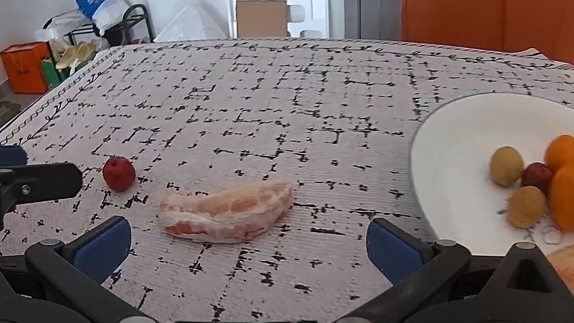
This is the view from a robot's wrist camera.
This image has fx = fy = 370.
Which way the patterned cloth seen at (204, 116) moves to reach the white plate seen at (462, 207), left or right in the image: right.
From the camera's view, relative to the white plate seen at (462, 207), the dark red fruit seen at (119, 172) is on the left.
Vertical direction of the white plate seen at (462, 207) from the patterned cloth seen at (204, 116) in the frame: down
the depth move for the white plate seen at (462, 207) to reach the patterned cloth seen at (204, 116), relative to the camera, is farther
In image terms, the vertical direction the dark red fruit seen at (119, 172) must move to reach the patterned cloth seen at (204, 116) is up.
